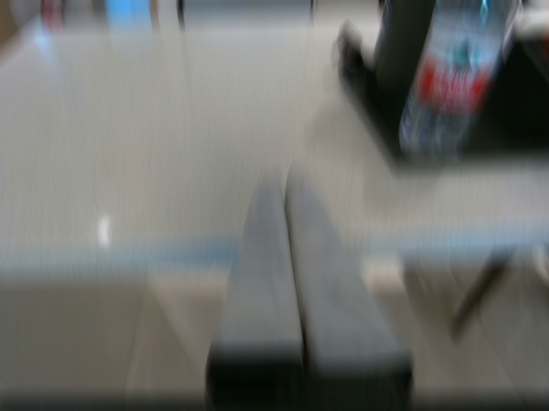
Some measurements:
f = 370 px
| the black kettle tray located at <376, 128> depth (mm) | 403 |
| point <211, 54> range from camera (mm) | 551 |
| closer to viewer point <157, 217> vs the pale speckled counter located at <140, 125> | point <157, 217> |
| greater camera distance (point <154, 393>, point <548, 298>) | point <548, 298> |
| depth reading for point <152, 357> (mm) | 1134 |
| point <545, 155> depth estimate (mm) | 382 |
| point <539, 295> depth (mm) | 1292 |
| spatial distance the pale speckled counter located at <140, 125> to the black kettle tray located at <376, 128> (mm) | 264 |
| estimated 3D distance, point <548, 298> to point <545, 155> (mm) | 1172 |
